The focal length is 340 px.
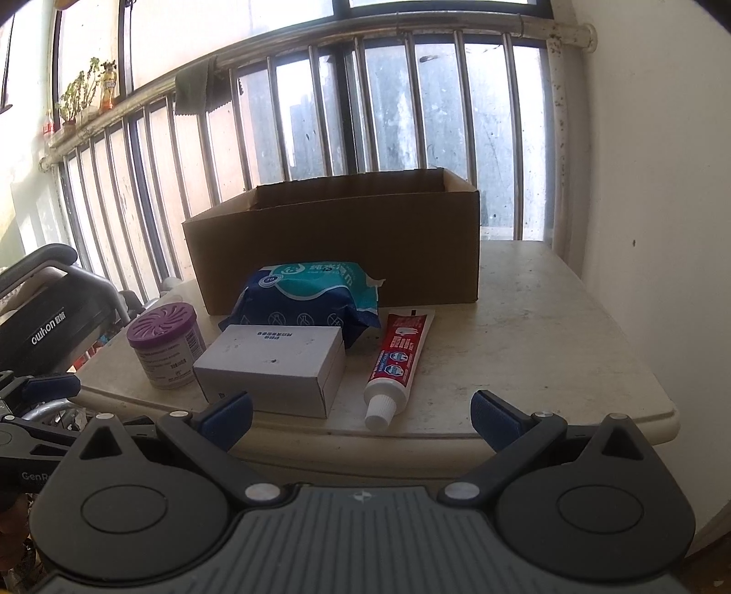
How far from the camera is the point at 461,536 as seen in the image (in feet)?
0.143

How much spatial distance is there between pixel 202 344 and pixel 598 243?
0.960m

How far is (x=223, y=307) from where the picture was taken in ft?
1.122

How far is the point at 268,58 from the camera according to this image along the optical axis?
66.9 centimetres

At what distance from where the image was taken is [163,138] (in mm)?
864

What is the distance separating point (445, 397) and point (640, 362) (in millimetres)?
177

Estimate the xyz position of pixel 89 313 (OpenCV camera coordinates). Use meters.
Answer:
(-0.493, 0.009, 0.448)

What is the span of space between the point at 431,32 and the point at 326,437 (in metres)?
0.886

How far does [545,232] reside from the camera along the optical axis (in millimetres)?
883

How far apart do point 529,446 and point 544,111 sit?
0.969 m

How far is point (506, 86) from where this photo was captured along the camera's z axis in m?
0.683

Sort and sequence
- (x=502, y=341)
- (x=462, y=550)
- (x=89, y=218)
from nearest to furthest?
(x=462, y=550) → (x=502, y=341) → (x=89, y=218)

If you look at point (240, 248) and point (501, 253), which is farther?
point (501, 253)

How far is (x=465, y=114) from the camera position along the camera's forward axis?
712mm

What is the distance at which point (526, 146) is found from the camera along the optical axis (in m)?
0.770

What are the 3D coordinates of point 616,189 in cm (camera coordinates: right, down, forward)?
(62.1, -29.6, 63.5)

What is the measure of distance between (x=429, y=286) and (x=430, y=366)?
0.100 m

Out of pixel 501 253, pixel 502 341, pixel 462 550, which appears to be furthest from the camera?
pixel 501 253

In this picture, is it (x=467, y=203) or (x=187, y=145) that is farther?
(x=187, y=145)

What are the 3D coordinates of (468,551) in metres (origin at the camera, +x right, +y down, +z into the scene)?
(0.015, 0.037, 0.040)

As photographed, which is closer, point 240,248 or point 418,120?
point 240,248

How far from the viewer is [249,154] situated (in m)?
0.860

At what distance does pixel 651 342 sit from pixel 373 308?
2.252ft
